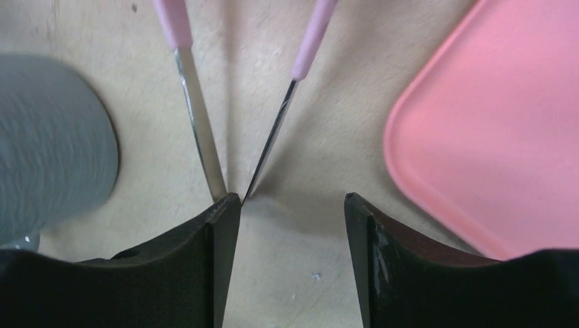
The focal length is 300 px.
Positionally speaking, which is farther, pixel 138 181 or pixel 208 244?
pixel 138 181

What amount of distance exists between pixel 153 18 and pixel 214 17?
0.03m

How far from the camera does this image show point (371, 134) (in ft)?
0.48

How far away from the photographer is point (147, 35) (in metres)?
0.16

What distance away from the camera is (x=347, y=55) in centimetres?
13.9

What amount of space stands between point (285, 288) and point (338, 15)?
154 millimetres

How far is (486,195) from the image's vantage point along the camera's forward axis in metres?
0.14

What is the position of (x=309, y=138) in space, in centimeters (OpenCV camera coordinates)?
(0.8, -1.6, 15.4)

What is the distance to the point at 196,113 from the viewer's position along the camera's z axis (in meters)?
0.15

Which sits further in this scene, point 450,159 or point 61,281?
point 450,159

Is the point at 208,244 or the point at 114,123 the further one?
the point at 114,123

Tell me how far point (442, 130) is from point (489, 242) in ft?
0.20

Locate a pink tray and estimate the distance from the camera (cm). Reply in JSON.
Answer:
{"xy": [491, 137], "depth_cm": 13.4}

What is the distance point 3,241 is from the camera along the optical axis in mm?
132

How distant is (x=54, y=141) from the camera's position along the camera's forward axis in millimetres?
139

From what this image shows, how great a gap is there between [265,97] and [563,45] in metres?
0.13

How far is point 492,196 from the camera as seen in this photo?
0.14 m

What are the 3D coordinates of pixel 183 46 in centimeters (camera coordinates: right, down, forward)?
(-5.6, -6.2, 14.8)
